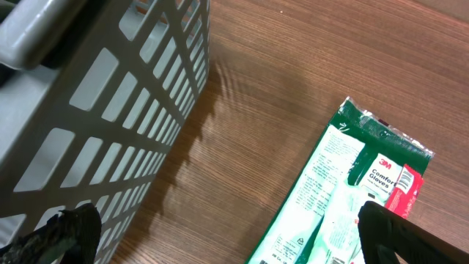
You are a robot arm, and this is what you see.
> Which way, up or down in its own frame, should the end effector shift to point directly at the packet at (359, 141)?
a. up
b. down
b.
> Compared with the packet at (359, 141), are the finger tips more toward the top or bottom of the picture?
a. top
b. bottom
b.
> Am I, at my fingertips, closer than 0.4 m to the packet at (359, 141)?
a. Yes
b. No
a.
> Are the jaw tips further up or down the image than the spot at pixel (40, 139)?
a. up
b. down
b.
